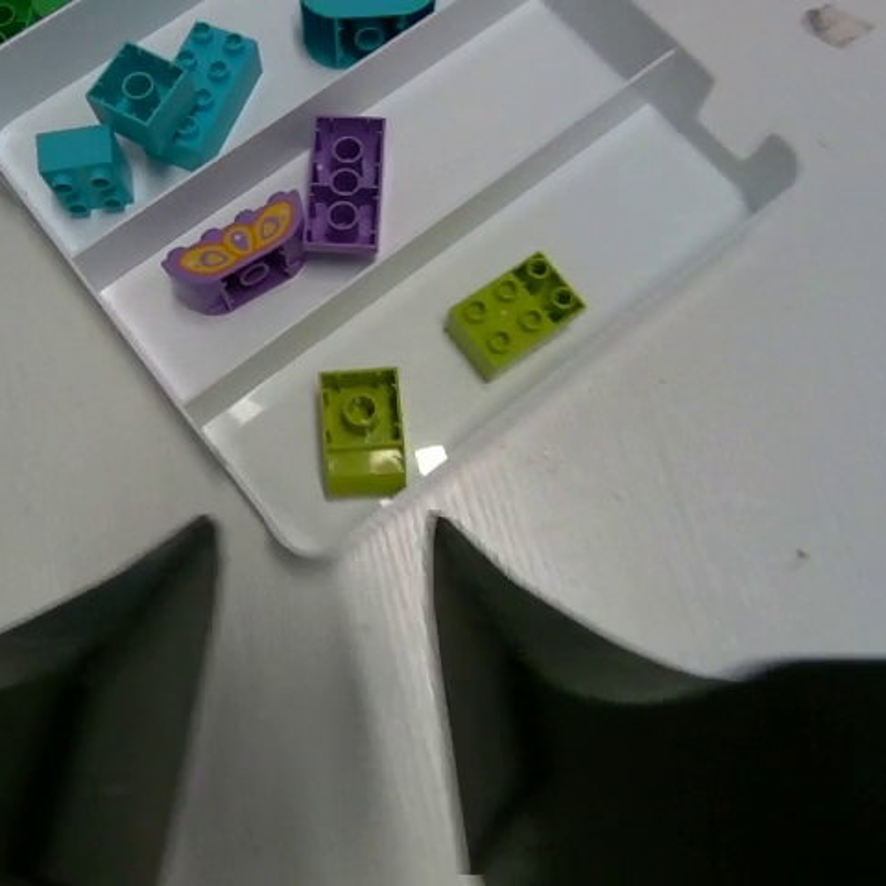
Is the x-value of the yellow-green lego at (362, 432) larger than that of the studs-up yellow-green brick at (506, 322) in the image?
no
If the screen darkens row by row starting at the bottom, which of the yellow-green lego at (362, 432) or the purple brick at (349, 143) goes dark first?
the yellow-green lego
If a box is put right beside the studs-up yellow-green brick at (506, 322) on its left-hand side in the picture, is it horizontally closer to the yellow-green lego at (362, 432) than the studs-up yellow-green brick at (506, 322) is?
yes
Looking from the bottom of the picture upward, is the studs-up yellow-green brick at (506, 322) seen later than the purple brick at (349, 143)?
no
